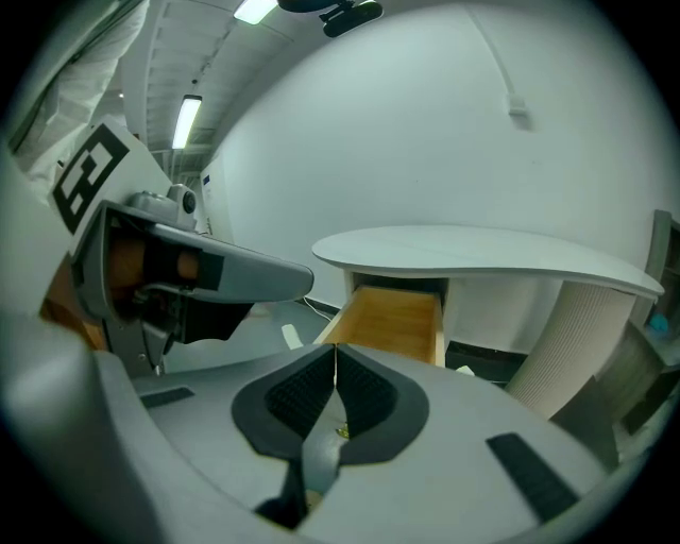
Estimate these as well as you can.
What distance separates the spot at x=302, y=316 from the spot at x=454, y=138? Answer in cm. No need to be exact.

~159 centimeters

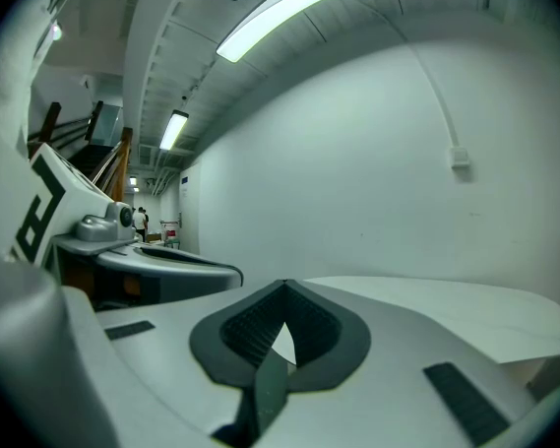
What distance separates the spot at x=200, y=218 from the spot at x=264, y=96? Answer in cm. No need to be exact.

~200 centimeters

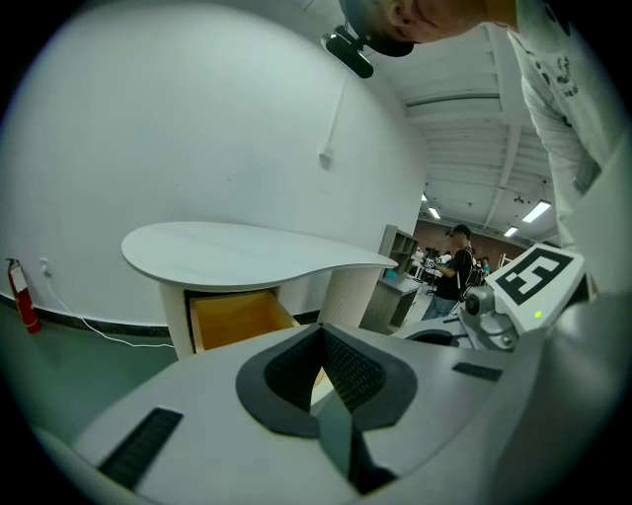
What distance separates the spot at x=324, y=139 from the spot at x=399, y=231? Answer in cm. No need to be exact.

~119 centimeters

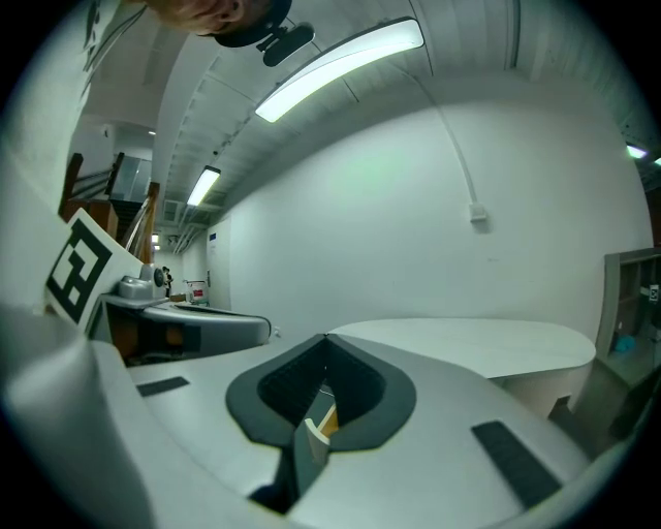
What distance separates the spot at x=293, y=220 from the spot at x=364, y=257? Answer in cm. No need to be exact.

~78 centimeters

